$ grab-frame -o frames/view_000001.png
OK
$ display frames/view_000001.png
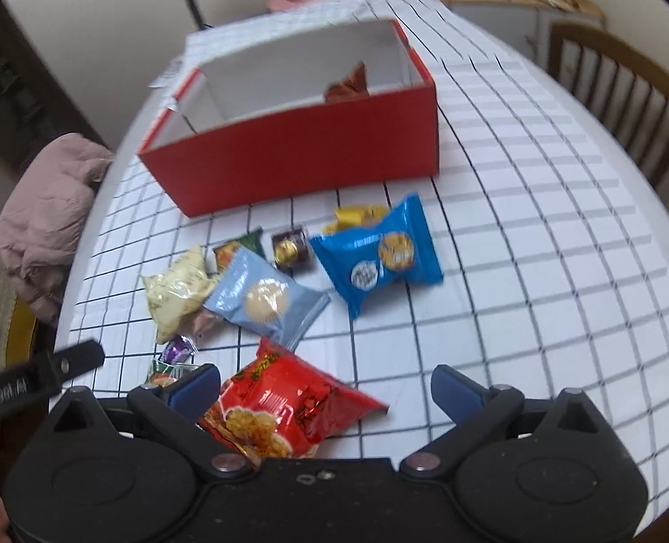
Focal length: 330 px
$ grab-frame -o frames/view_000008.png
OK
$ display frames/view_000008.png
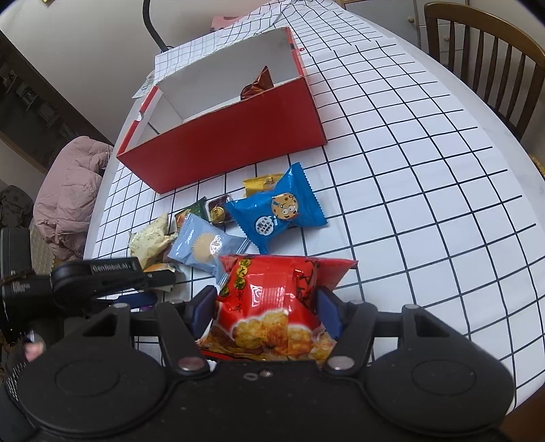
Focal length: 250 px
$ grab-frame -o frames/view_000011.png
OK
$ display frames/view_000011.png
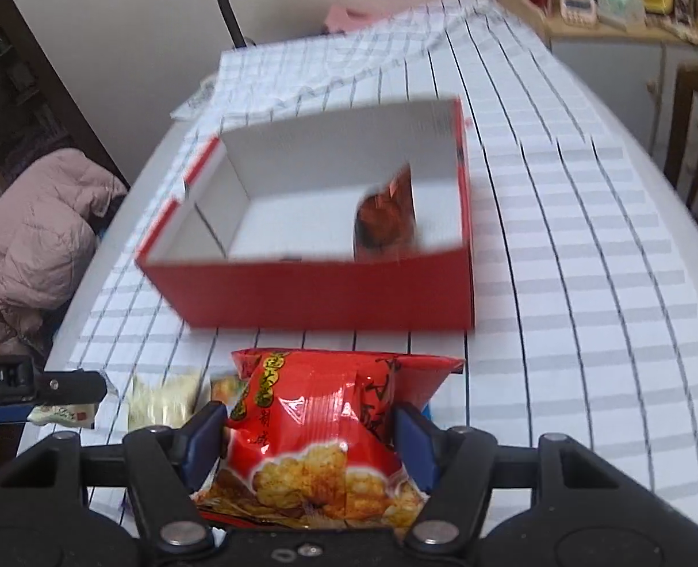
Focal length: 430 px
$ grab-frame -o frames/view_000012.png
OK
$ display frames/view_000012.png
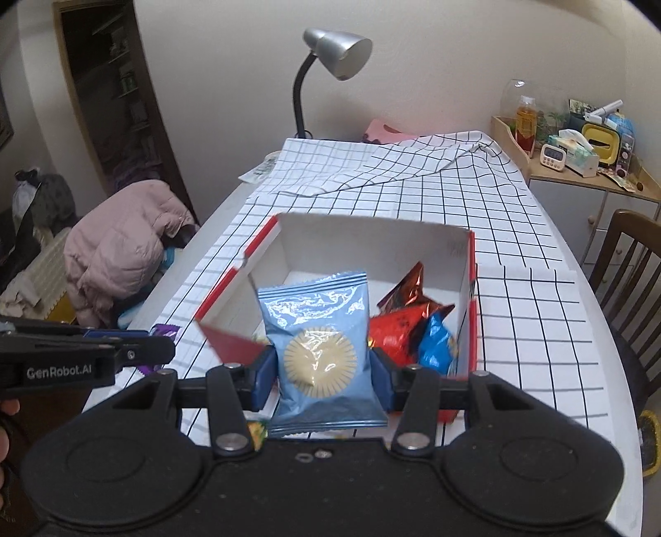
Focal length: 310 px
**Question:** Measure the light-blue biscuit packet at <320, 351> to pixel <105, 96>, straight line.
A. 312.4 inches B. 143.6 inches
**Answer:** B

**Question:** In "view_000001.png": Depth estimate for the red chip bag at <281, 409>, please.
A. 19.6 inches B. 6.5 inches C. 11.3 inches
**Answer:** B

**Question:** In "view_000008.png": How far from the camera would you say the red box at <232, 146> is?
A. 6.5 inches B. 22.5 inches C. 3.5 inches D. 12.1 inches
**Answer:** D

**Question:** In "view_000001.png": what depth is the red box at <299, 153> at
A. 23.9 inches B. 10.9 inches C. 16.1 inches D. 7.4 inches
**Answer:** B

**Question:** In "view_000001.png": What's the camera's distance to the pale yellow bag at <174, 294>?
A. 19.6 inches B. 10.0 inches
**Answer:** B

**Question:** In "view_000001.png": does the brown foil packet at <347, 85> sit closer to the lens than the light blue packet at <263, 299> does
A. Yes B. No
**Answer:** B

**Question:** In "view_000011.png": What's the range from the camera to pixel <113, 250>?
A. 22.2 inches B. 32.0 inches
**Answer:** A

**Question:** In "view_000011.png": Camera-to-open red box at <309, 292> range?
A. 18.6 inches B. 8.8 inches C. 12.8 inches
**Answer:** C

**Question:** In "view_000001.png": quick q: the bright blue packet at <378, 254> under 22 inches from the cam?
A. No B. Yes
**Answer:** B

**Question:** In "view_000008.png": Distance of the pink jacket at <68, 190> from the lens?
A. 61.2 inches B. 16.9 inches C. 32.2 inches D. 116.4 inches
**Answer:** C

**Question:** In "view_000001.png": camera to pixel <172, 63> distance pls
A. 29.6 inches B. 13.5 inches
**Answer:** A

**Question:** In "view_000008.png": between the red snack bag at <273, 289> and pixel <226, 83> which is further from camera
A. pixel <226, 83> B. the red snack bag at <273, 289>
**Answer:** A

